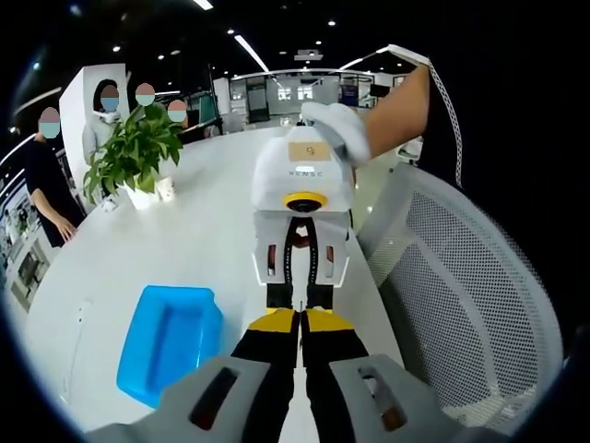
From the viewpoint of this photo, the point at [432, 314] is 183 millimetres away.
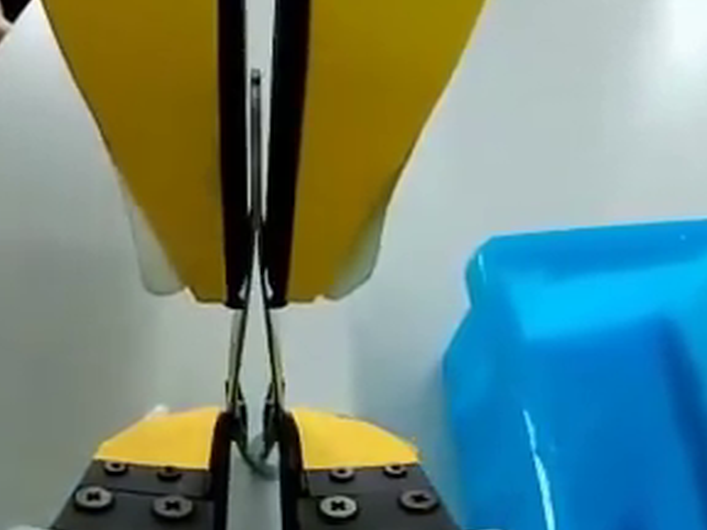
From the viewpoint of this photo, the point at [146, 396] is 147 millimetres away.
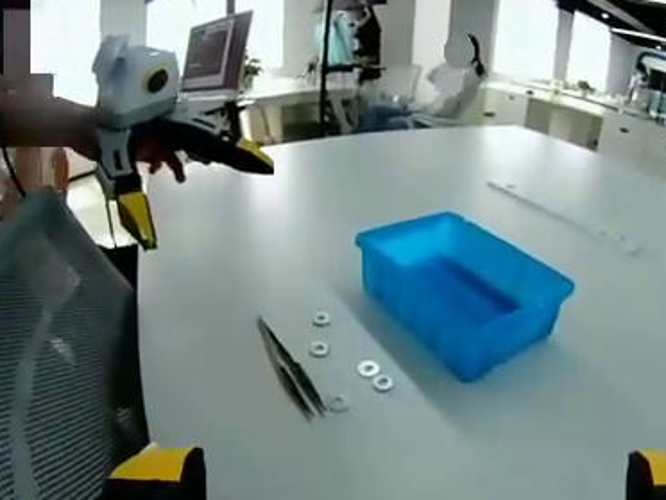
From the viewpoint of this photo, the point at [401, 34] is 3970 millimetres away.
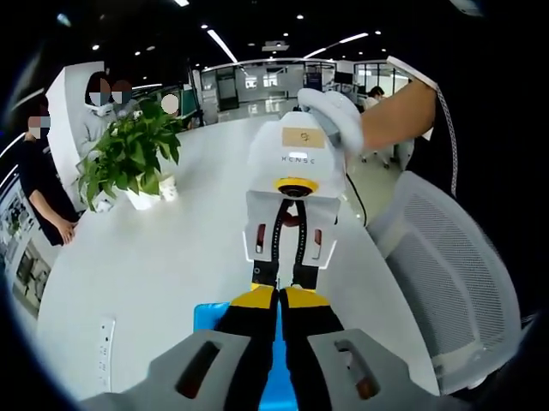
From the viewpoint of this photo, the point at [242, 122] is 1331 millimetres away.
